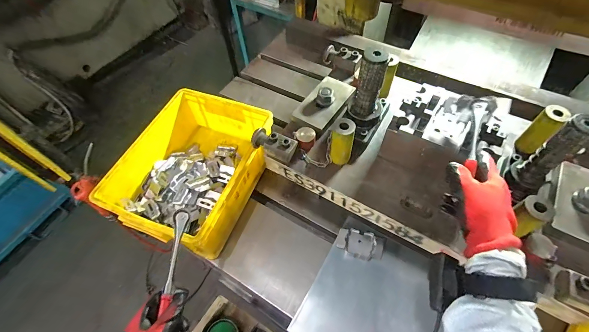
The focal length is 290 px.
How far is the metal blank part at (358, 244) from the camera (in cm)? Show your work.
Edge pixels: (336, 238), (383, 250)
True size ≈ 10.1 cm
Apparent size = sqrt((383 - 336)^2 + (250 - 238)^2) = 49 px
Distance from the camera = focal length * true size / apparent size = 290 * 10.1 / 49 = 59.8 cm
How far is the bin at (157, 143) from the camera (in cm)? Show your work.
Edge pixels: (221, 97), (149, 236)
True size ≈ 36.0 cm
Apparent size = sqrt((221 - 149)^2 + (236 - 97)^2) = 157 px
Distance from the camera = focal length * true size / apparent size = 290 * 36.0 / 157 = 66.5 cm
